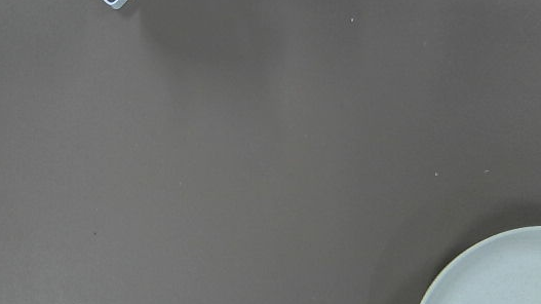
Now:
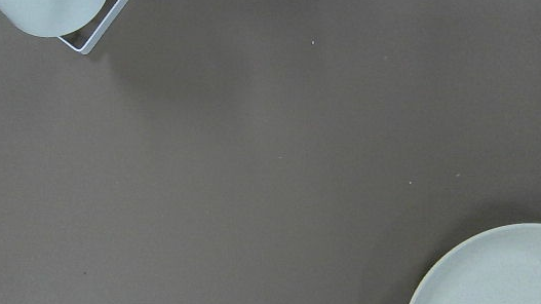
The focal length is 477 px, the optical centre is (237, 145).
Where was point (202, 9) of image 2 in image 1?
out of view
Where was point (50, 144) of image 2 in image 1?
[72, 98]
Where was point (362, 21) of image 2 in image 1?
[406, 3]
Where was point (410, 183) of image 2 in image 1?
[436, 174]
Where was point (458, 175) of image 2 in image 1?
[486, 171]
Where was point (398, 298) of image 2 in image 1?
[412, 290]
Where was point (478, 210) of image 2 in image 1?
[503, 208]
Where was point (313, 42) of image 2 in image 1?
[352, 20]
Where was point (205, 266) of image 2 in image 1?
[219, 238]
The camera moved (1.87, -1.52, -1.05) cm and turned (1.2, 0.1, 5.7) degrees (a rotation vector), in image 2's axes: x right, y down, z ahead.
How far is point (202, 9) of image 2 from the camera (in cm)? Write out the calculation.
In image 1: out of view, so can't triangulate
Estimated depth: about 39.1 cm
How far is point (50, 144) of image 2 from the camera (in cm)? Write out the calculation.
In image 1: (72, 98)
Lens distortion: small
Corrected for the turn = (72, 98) rotated by (-1.2, -0.1, -5.7) degrees = (68, 125)
Disparity in y = 125 - 144 = -19 px
Pixels from centre = 125 - 145 = -20 px
Depth = (focal length * move down - pixels from centre * move ahead) / disparity = (477 * (-1.52) - (-20) * (-1.05)) / (-19) = (-725.04 - 21) / (-19) = -746.04 / (-19) = 39.3 cm
